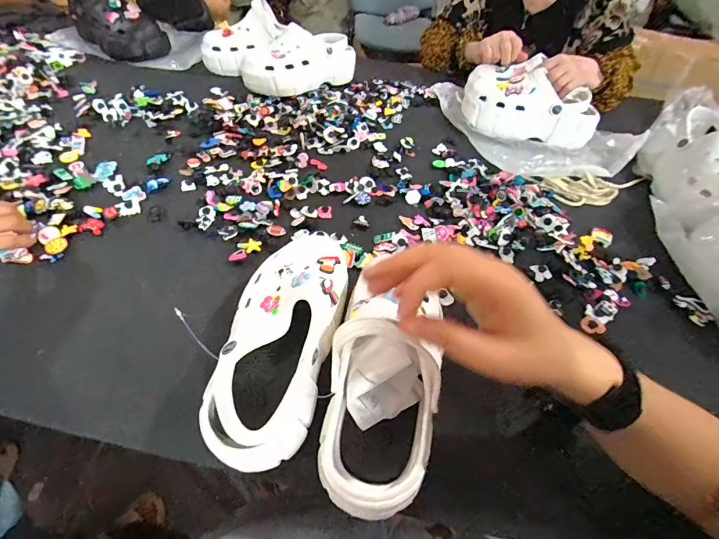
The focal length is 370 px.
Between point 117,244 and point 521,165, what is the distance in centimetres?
63.3

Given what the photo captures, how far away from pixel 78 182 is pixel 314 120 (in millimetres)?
407

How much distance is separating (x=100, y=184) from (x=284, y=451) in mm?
508

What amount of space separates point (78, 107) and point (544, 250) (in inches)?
34.42

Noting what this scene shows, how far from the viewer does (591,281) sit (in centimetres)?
50.7

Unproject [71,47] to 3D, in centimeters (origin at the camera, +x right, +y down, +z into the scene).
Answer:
(-67.7, -52.3, 87.0)

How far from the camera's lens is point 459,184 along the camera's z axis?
60.8 centimetres

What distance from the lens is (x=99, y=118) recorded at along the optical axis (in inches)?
27.26

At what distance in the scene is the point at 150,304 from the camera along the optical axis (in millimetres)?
455

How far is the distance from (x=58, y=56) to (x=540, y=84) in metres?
1.025

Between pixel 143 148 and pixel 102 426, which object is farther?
pixel 143 148

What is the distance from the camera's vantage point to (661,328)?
471 millimetres

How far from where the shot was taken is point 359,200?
0.587 m

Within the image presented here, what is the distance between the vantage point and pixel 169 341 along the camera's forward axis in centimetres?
42.5

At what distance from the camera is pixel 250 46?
819 mm

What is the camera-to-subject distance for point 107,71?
813 mm

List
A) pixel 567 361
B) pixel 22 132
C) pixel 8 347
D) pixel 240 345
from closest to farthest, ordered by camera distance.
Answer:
pixel 567 361, pixel 240 345, pixel 8 347, pixel 22 132

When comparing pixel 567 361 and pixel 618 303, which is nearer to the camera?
pixel 567 361

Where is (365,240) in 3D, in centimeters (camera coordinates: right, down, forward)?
(0.9, -4.2, 53.5)

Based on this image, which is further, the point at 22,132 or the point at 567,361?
the point at 22,132

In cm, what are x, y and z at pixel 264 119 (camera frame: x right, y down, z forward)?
(-18.5, -29.3, 72.1)

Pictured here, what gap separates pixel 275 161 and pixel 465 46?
0.543 meters

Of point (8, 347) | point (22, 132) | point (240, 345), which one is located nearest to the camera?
point (240, 345)
